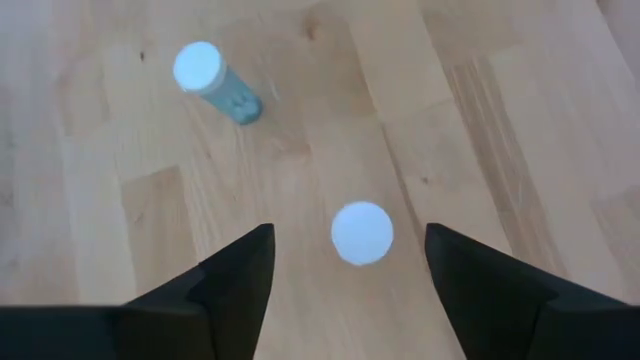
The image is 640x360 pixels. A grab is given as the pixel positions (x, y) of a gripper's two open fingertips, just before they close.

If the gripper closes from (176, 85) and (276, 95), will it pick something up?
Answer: Yes

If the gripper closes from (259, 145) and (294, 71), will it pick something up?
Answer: No

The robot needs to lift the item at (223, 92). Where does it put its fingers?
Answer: [[198, 121], [251, 60]]

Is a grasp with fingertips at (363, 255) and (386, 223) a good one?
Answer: No

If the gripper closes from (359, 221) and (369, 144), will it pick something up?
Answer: No

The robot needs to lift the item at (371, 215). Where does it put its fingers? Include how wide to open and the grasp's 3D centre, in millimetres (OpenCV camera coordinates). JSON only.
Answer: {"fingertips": [[359, 188], [371, 281]], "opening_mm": 47, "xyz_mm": [22, 26, 164]}

